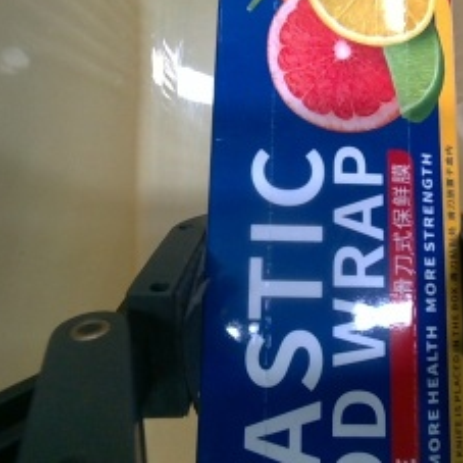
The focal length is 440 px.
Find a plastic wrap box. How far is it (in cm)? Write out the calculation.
Position in the image: (325, 227)
Opposite edges: (209, 218), (457, 218)
Size in the image = 457 - 209 = 248 px
Real size ~ 5.1 cm
Distance = focal length * real size / size in the image = 440 * 5.1 / 248 = 9.0 cm
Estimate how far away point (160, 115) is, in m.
0.24
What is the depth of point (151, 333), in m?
0.07
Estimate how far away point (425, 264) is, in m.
0.09
